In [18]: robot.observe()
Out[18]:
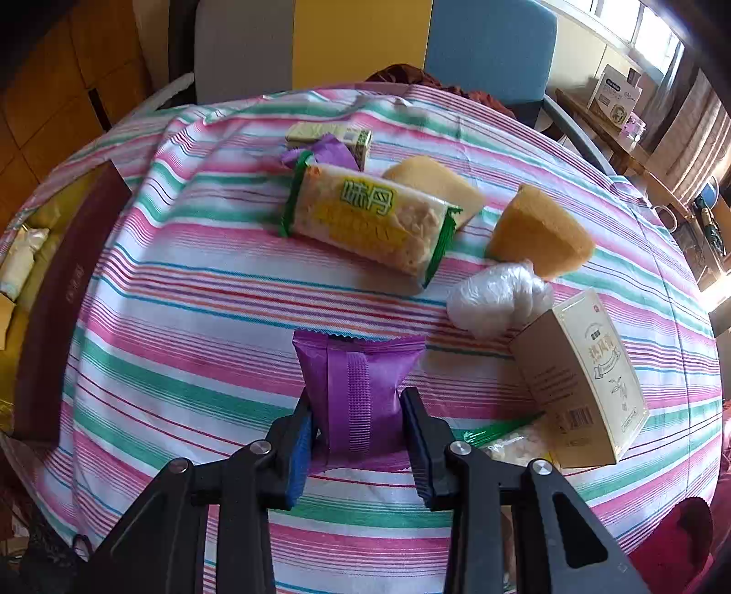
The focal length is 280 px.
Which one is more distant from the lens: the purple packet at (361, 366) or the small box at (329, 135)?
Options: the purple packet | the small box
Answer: the small box
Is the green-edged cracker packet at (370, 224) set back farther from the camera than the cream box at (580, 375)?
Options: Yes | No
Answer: Yes
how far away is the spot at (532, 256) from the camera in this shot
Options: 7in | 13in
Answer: 7in
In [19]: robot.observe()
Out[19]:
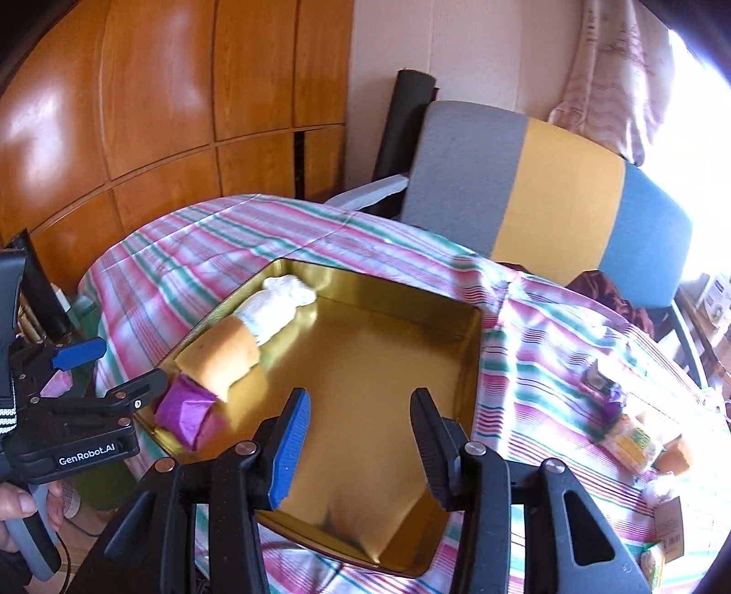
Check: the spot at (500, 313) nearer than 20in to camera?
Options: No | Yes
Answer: Yes
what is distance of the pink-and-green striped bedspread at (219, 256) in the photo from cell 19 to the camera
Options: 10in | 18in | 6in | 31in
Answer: 18in
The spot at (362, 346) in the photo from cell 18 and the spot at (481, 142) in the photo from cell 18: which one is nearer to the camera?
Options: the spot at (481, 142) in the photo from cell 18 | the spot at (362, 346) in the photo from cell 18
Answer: the spot at (362, 346) in the photo from cell 18
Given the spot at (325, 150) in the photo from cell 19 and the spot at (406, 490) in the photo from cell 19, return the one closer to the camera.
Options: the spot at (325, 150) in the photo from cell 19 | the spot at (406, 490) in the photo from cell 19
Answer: the spot at (406, 490) in the photo from cell 19
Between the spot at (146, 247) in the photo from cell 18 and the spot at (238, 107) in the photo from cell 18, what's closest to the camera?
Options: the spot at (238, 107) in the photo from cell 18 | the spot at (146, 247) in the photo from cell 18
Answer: the spot at (146, 247) in the photo from cell 18
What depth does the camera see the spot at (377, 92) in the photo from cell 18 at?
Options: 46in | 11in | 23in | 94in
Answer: 11in
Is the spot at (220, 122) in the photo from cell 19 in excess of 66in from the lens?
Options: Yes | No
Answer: No
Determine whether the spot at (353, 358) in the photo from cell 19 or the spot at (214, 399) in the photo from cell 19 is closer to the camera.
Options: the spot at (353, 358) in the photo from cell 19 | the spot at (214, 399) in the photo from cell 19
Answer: the spot at (214, 399) in the photo from cell 19
